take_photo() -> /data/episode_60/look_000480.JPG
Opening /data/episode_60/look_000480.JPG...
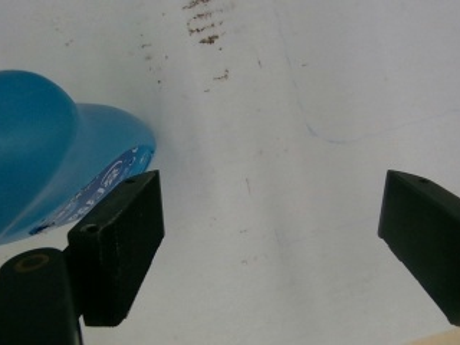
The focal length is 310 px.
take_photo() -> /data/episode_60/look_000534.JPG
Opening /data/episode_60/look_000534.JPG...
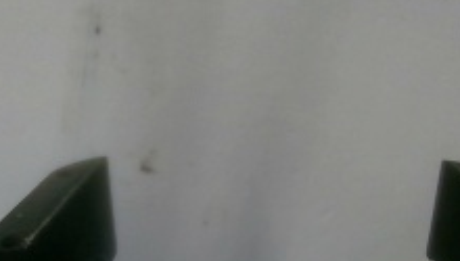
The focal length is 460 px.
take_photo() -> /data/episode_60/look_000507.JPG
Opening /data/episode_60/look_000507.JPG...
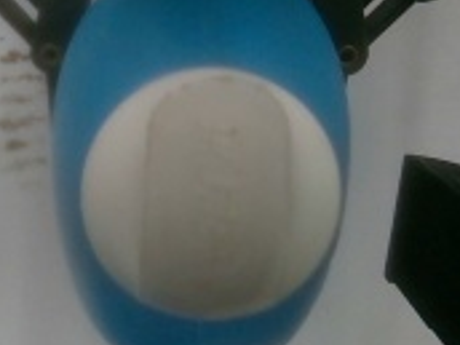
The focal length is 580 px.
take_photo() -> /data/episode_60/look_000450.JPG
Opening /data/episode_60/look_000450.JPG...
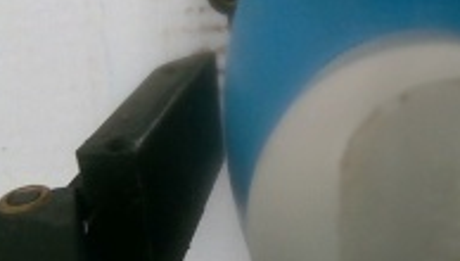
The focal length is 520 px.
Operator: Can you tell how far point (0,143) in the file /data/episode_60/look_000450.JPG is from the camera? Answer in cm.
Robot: 33.0 cm.
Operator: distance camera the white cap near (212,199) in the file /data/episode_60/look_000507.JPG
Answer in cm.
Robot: 8.2 cm.
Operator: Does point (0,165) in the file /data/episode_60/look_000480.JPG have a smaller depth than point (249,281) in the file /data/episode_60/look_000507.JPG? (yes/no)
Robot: No.
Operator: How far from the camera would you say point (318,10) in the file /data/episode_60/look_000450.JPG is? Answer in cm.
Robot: 7.7 cm.
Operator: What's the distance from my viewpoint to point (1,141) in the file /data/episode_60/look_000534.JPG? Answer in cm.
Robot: 24.9 cm.
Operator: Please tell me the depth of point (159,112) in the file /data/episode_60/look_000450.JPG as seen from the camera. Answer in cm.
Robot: 8.1 cm.
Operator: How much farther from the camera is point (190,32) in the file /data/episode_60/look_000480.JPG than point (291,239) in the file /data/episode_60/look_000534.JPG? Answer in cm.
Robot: 3.5 cm.
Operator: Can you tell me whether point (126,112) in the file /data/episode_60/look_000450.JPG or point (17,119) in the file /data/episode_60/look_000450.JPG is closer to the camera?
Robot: Point (126,112) in the file /data/episode_60/look_000450.JPG.
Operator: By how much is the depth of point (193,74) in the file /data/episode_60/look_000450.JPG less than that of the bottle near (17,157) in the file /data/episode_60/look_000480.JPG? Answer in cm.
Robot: 2.4 cm.
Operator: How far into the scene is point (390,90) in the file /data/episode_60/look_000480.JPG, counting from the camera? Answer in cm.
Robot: 27.2 cm.
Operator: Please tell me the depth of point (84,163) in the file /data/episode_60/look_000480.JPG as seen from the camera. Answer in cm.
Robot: 15.7 cm.
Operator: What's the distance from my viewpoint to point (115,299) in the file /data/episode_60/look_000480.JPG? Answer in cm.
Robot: 7.1 cm.
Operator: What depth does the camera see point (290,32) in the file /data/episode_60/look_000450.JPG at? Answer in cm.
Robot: 7.9 cm.
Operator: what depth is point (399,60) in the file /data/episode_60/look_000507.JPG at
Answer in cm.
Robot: 30.1 cm.
